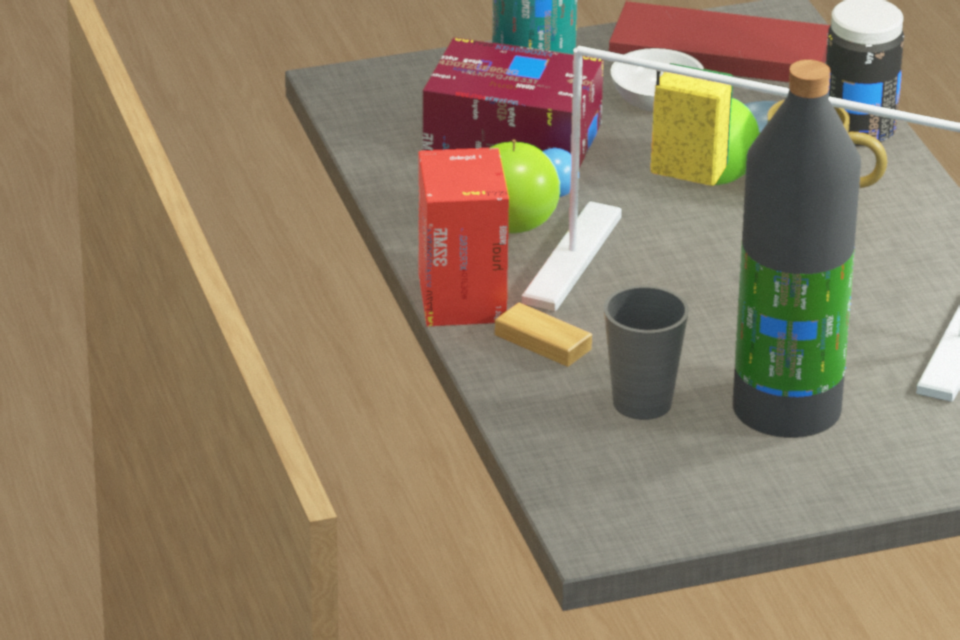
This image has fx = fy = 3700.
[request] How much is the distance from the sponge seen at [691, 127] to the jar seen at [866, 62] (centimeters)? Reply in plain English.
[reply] approx 29cm
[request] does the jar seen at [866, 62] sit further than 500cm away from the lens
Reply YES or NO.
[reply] NO
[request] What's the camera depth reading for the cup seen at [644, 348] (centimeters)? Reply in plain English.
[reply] About 290cm.
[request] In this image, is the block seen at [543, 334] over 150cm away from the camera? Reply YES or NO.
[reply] YES
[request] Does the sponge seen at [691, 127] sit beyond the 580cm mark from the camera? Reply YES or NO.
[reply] NO
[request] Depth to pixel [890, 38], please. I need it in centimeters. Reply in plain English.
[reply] The depth is 325cm.
